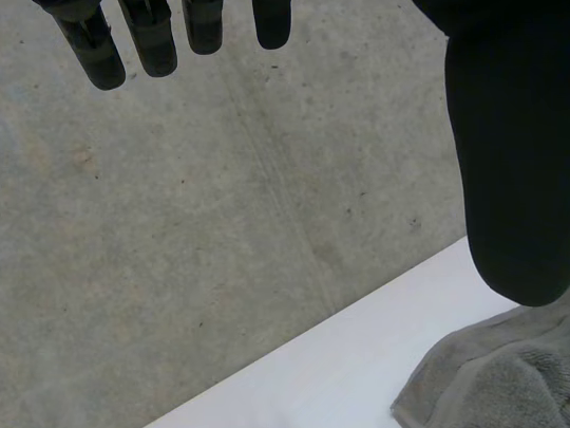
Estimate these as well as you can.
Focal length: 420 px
Q: Is the spot at (108, 97) more than 10 in from where the picture was taken? Yes or no?
A: yes
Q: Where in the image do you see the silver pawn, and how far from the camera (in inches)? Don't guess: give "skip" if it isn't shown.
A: skip
Q: Give the depth of the towel at (519, 380) relative to the camera. I need it in inches. Don't guess: give "skip" if it isn't shown.
A: 13.4 in
